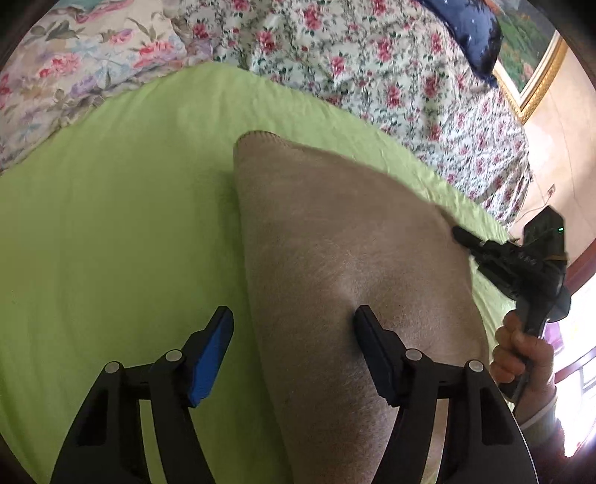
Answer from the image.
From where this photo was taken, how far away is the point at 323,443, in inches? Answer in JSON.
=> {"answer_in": 3.0}
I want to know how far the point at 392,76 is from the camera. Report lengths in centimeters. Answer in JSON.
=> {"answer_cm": 35.2}
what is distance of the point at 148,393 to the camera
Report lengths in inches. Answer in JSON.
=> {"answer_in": 2.2}
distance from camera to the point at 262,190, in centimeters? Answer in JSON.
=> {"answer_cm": 14.9}
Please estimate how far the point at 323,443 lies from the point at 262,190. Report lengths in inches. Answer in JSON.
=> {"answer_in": 5.9}
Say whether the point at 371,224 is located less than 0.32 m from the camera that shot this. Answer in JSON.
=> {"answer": true}
